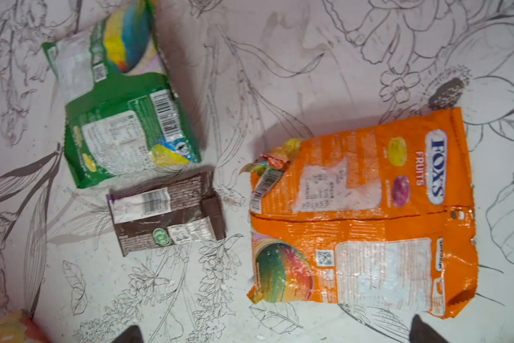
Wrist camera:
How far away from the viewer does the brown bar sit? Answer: Approx. 238 mm
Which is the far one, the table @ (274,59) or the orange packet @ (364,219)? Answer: The table
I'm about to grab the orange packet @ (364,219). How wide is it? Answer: Approx. 151 mm
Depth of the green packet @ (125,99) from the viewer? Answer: Approx. 216 mm
